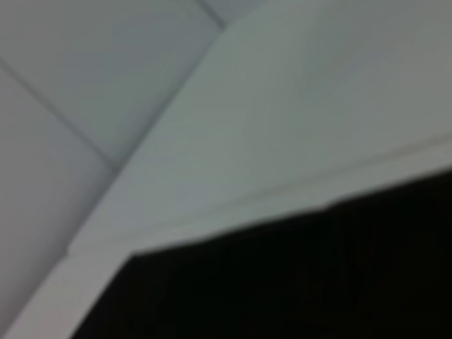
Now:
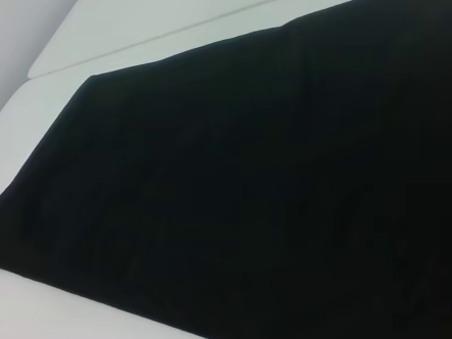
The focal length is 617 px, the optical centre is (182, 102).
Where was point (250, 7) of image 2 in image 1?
[288, 184]
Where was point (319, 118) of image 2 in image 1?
[369, 304]
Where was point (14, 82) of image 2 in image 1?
[52, 258]
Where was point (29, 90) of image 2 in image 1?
[66, 267]
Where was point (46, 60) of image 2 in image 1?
[84, 236]
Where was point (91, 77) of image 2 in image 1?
[130, 254]
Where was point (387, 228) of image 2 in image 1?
out of view
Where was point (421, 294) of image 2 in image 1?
out of view
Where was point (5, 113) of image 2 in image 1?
[42, 293]
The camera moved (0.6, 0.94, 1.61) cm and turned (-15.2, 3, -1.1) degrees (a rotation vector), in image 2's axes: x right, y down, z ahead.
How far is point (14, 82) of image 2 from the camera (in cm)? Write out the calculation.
In image 1: (52, 258)
Lens distortion: small
With the camera's turn undone = (52, 258) rotated by (15.2, -3, 1.1) degrees = (21, 89)
Disparity in x = 21 − 14 = 7 px, too small to triangulate
Depth ≈ 94.1 cm
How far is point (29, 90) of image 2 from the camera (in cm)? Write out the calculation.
In image 1: (66, 267)
Lens distortion: small
With the camera's turn undone = (66, 267) rotated by (15.2, -3, 1.1) degrees = (35, 98)
Disparity in y = 98 − 90 = 8 px, too small to triangulate
Depth ≈ 84.0 cm
